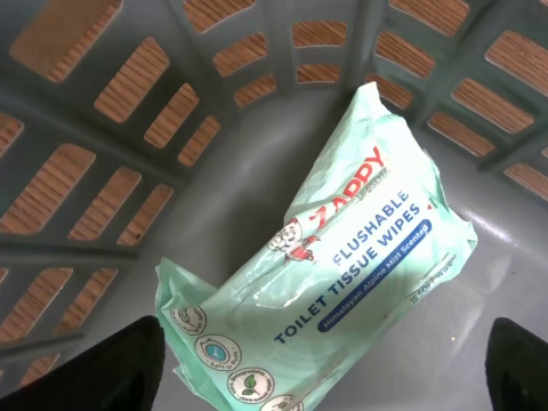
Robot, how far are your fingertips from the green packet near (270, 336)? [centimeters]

2 centimeters.

